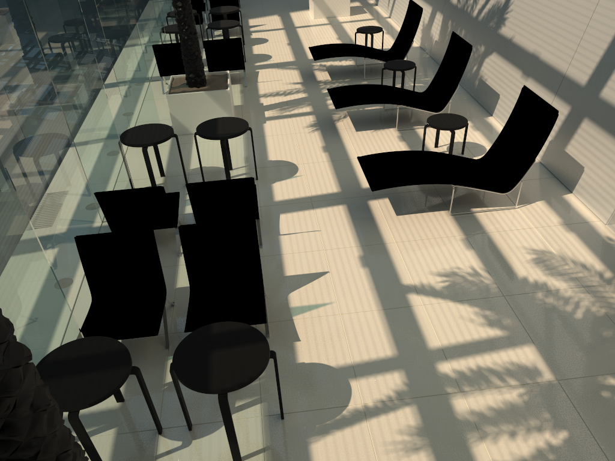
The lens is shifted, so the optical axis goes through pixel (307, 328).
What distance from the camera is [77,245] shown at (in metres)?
4.76

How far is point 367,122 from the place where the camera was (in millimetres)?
8643

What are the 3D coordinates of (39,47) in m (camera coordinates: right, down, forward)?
(-2.69, -2.82, 5.25)

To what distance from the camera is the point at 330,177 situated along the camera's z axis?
7241 mm

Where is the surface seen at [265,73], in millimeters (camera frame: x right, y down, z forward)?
(-865, -5277, 10857)

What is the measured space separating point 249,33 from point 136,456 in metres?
12.7

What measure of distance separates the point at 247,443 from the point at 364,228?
3241 millimetres

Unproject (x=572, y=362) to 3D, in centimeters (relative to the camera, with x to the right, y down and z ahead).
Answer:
(227, 30, 449)

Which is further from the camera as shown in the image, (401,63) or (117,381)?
(401,63)

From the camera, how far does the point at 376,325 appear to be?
4.96 m

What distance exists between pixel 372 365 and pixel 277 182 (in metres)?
3.65

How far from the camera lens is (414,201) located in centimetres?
664

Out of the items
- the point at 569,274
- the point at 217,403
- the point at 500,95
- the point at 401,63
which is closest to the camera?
the point at 217,403

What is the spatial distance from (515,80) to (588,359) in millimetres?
5392

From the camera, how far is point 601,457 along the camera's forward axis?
3.79 metres

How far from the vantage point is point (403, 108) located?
902cm

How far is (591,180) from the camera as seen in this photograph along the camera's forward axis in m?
6.30

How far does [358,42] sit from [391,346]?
10221 mm

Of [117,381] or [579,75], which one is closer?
[117,381]

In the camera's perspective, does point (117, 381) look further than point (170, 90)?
No

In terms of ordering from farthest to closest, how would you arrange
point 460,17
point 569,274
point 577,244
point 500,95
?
point 460,17 > point 500,95 > point 577,244 > point 569,274

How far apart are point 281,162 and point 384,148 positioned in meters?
1.57

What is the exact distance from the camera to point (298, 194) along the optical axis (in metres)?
6.94
